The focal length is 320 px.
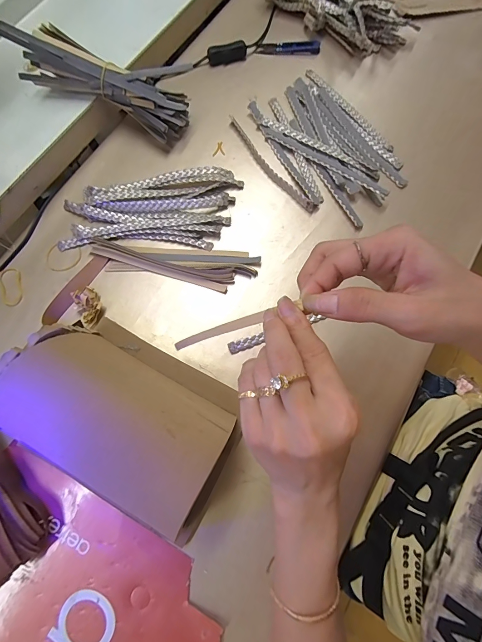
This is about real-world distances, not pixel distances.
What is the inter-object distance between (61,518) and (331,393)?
0.33 m

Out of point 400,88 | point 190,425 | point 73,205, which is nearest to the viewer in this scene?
point 190,425

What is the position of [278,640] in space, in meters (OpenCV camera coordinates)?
(0.025, 0.216, 0.215)

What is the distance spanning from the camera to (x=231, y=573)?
12.37 inches

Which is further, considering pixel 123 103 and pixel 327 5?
pixel 327 5

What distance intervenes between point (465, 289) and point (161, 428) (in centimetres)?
23.1

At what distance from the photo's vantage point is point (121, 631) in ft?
0.98

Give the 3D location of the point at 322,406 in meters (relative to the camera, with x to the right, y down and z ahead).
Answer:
(0.043, 0.045, 0.169)

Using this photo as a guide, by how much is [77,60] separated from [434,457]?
628 millimetres

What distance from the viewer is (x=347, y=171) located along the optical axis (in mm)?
425

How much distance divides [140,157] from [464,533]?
1.772 feet

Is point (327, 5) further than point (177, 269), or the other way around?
point (327, 5)

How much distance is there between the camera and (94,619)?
0.30 meters

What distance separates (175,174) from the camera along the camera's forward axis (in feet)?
1.41

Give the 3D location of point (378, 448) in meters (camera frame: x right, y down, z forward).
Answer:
(0.155, 0.144, 0.362)

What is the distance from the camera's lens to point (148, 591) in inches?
12.11

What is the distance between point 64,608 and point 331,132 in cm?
64.5

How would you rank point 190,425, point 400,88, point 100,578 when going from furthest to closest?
point 400,88 > point 100,578 > point 190,425

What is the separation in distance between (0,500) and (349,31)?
752 mm

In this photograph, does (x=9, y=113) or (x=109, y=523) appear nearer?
(x=109, y=523)

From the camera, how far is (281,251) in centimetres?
41.2

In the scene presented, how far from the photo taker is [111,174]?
17.50 inches

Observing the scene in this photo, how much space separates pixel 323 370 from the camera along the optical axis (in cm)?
17.8
